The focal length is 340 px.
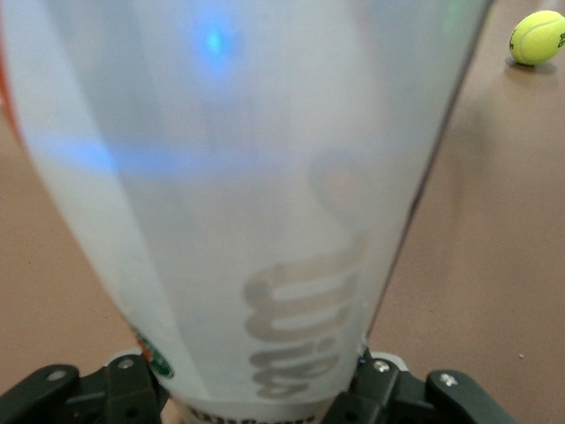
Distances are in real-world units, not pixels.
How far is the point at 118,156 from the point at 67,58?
20 mm

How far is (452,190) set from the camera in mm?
297

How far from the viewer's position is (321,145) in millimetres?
80

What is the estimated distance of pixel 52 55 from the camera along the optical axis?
0.219ft

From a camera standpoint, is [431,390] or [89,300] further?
[89,300]

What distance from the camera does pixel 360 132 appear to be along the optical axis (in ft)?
0.281

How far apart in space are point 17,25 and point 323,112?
6.2 cm

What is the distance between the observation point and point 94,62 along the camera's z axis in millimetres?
66

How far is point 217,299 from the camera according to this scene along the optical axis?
0.292 feet

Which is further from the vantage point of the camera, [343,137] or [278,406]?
[278,406]

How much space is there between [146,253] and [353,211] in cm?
5.5

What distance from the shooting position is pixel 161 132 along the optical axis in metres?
0.071

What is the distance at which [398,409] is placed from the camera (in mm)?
102

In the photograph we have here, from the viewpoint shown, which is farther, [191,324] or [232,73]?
[191,324]

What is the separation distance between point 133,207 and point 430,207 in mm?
255

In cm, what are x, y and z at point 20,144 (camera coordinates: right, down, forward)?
(-26.8, -7.2, 34.4)

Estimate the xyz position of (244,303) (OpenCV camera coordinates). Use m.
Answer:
(-0.011, 0.023, 0.090)
